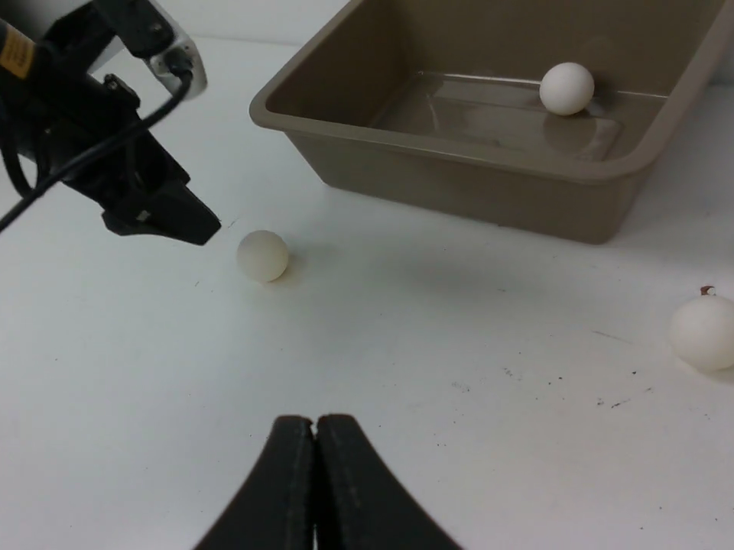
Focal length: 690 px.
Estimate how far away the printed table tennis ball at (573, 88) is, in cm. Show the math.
Actual size: about 4.0 cm
Opposite edges: (540, 88), (594, 88)
Size in the image = 594 - 540 = 54 px
Depth = focal length * actual size / size in the image = 690 * 4.0 / 54 = 51.1 cm
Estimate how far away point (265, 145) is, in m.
0.671
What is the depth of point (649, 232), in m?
0.456
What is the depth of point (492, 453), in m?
0.389
